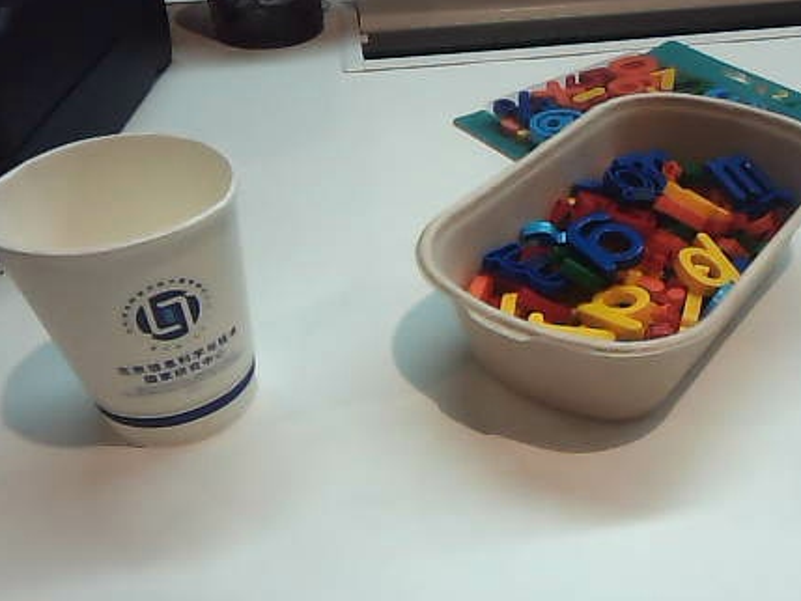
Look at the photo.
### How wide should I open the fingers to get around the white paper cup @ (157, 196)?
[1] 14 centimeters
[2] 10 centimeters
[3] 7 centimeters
[3] 7 centimeters

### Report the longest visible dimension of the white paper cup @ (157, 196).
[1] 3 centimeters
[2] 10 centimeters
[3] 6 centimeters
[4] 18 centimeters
[2] 10 centimeters

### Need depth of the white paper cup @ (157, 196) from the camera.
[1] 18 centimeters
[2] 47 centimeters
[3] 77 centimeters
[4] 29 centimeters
[4] 29 centimeters

